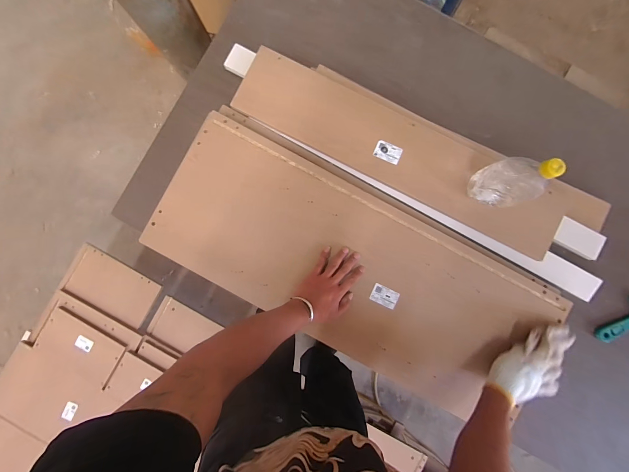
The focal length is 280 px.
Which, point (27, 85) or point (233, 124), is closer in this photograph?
point (233, 124)

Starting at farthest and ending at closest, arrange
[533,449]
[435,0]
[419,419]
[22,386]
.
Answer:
[419,419]
[435,0]
[22,386]
[533,449]

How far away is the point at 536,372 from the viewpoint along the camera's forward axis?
563 mm

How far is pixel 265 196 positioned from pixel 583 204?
2.422 ft

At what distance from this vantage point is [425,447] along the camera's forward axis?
48.00 inches

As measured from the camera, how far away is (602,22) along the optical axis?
120.6 centimetres

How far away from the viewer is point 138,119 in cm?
133.4

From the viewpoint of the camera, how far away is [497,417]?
0.527 meters

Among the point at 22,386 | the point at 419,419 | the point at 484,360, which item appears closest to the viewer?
the point at 484,360

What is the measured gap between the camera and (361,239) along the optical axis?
648 millimetres

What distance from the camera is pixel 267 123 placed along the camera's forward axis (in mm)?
666

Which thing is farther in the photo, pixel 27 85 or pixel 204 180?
pixel 27 85

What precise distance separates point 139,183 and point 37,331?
0.777 metres

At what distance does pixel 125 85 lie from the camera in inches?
52.00

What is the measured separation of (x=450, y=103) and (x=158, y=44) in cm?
81.1

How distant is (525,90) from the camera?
2.183 ft

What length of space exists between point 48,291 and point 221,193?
4.060 ft

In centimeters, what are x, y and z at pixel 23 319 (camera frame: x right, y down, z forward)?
(-129.7, 37.0, 124.8)

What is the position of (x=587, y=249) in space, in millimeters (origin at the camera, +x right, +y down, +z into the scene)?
(648, 32, 665)

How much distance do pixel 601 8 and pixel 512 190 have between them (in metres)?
1.371

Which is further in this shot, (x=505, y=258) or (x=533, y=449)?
(x=533, y=449)

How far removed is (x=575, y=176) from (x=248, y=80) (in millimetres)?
819

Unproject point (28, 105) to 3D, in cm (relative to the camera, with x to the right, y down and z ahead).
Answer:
(-131.8, -60.0, 129.4)
